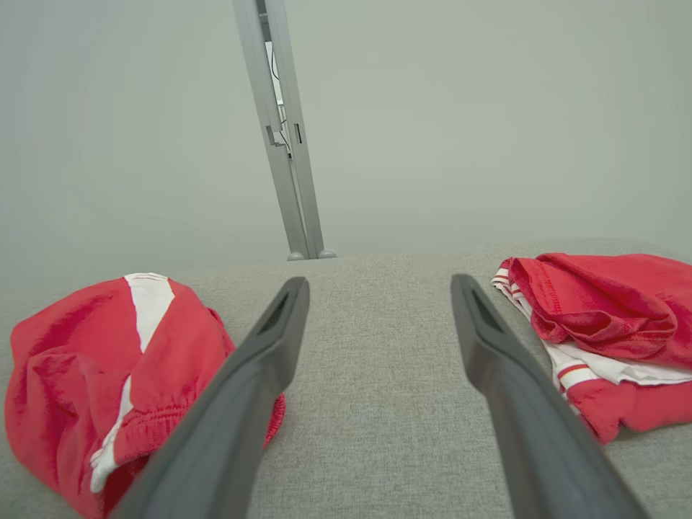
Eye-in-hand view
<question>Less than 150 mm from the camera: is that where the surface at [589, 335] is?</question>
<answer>No</answer>
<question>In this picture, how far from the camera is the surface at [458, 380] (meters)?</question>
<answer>About 0.251 m</answer>
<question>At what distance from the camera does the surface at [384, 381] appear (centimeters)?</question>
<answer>About 25.7 cm</answer>
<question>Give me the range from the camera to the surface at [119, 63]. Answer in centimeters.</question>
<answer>About 63.0 cm</answer>
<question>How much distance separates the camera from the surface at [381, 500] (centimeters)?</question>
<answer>About 19.0 cm</answer>
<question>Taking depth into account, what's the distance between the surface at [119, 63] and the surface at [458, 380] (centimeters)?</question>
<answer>About 74.9 cm</answer>
